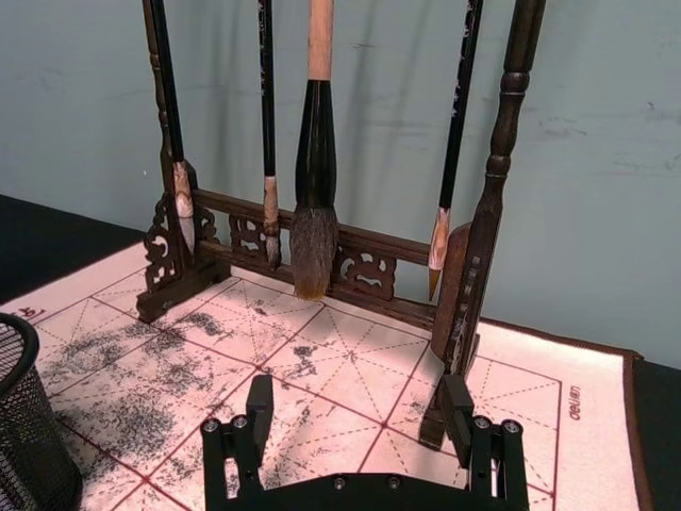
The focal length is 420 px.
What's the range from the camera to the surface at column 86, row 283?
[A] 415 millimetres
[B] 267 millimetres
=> A
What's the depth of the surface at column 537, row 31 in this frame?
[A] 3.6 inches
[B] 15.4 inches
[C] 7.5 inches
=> C
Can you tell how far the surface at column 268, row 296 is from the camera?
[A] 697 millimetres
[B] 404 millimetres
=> B
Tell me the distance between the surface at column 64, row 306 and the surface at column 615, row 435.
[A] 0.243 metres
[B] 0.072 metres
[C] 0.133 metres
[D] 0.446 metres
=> D
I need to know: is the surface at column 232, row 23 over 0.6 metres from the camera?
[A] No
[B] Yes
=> A
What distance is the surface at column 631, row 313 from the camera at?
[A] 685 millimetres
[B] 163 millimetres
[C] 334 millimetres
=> C
